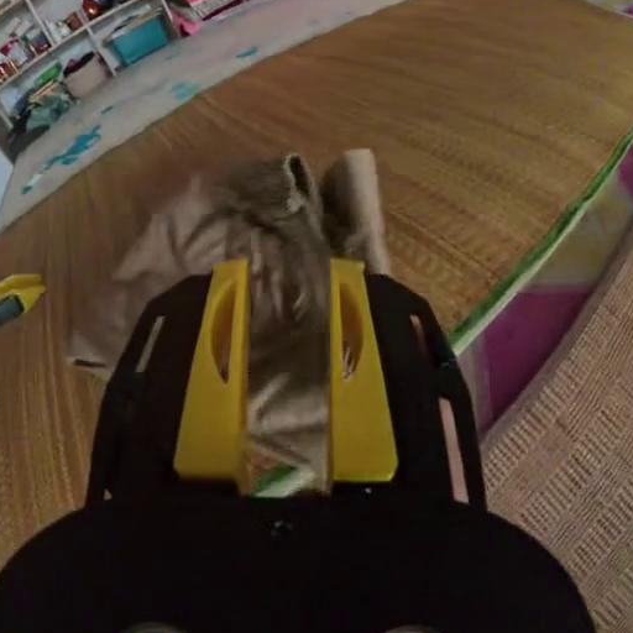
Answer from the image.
Compute the depth of pixel x=573, y=173 in camera coordinates.
12.5 inches
Compute the depth of pixel x=516, y=189 in camera coordinates.
13.0 inches
Compute the depth of pixel x=52, y=24 in camera coordinates.
42.0 inches
Compute the depth of pixel x=446, y=226 in camera coordinates.
13.0 inches
